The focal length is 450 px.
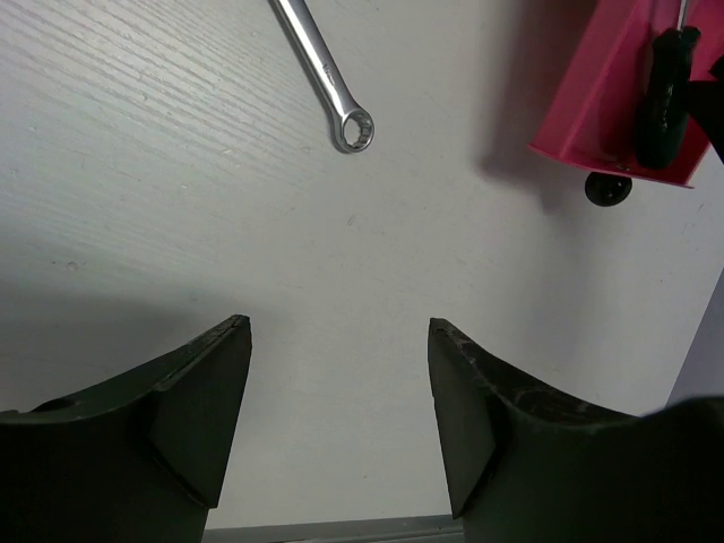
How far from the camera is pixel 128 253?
201 mm

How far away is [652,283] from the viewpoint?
0.520m

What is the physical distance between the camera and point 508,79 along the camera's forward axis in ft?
1.006

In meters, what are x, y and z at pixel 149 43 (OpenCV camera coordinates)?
(-0.086, -0.098, 0.185)

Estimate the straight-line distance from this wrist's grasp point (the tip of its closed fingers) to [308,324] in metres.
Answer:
0.118

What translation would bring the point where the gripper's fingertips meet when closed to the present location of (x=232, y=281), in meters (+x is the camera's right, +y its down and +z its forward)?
(-0.058, -0.014, 0.082)

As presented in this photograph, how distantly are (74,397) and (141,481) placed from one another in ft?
0.066

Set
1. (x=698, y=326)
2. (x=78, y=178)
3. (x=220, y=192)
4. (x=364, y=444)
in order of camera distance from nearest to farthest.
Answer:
(x=78, y=178) < (x=220, y=192) < (x=364, y=444) < (x=698, y=326)

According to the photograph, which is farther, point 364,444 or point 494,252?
point 494,252

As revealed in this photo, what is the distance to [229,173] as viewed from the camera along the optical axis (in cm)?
21.7

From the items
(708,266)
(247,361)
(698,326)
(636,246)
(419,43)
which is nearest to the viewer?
(247,361)

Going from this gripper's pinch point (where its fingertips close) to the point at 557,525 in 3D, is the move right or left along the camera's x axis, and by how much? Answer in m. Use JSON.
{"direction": "right", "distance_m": 0.033}

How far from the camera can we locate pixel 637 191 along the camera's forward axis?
447 mm

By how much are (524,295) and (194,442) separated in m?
0.336

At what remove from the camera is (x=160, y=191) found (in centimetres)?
20.2

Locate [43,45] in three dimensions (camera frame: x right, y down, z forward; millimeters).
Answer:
(-117, -87, 167)

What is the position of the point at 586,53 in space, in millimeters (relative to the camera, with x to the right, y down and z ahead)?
(137, -130, 257)

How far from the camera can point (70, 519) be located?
0.204ft

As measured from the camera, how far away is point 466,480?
95 millimetres

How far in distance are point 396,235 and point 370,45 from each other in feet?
0.365

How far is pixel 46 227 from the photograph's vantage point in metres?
0.181

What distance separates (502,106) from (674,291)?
0.426m

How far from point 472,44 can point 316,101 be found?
121 millimetres

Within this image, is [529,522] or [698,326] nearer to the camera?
[529,522]

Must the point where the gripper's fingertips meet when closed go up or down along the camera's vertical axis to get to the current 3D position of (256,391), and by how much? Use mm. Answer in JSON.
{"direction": "down", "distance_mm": 50}

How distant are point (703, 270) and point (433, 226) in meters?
0.524

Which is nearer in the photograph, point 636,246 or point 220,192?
point 220,192
